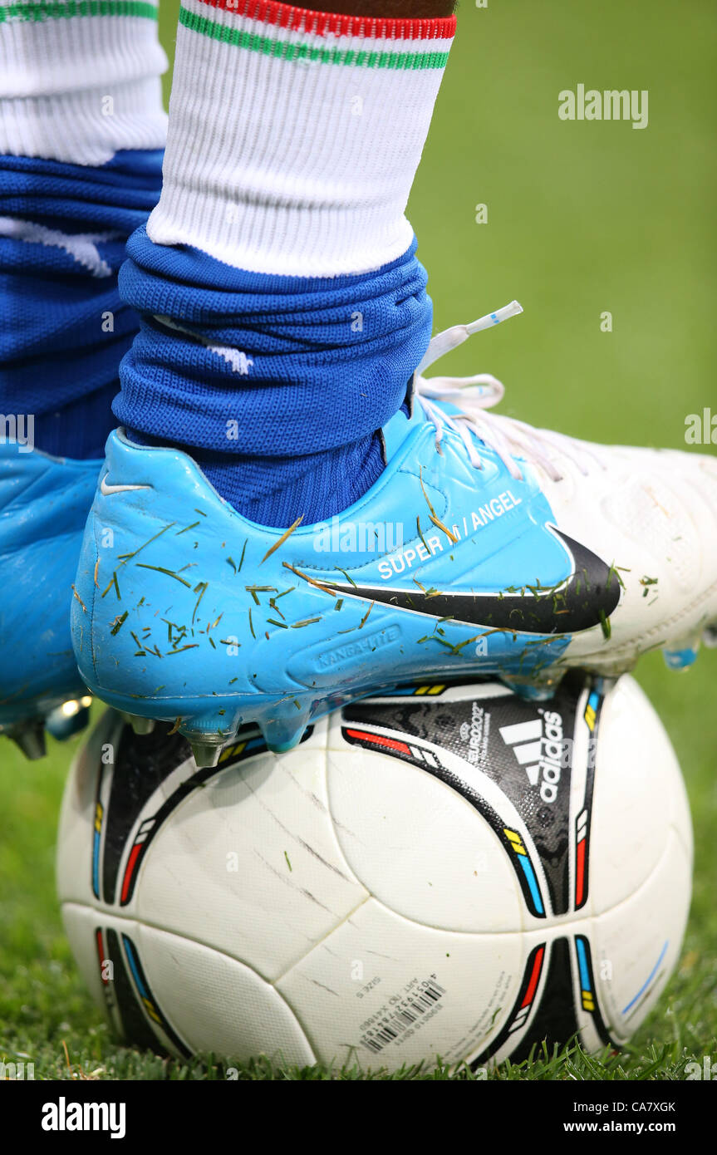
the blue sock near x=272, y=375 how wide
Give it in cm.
8.8 centimeters.
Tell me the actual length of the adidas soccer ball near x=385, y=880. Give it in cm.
22.2 centimeters.
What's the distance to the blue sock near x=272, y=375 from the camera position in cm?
62.4 centimeters.
